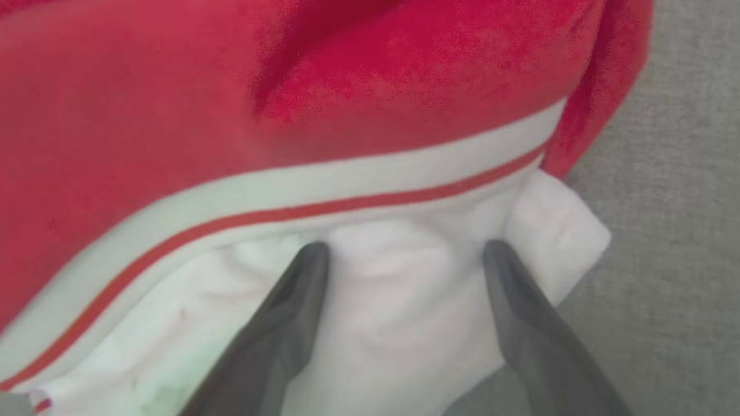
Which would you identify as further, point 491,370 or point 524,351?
point 491,370

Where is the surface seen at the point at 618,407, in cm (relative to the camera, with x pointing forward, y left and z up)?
(5.5, -3.8, -3.1)

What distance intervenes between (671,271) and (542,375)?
0.054 m

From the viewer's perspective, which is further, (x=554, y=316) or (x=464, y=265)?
(x=464, y=265)

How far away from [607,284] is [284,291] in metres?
0.080

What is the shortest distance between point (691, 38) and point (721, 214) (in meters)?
0.053

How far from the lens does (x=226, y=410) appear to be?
6.4cm

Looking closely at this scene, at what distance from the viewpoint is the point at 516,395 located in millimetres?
97

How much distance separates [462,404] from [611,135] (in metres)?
0.085

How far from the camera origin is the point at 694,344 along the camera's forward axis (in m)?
0.084

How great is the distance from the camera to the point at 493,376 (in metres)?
0.099

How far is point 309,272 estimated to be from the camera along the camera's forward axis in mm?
92

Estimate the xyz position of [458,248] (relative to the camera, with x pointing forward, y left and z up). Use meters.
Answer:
(0.097, -0.022, -0.010)

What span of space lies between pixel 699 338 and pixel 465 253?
61 mm

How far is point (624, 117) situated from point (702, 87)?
0.023 meters

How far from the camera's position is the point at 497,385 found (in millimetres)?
99

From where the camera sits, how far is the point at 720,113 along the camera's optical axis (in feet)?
0.311

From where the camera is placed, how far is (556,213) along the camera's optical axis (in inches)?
3.77

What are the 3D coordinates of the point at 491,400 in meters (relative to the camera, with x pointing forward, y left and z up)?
(0.099, -0.032, -0.051)

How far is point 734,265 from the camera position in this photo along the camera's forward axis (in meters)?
0.085
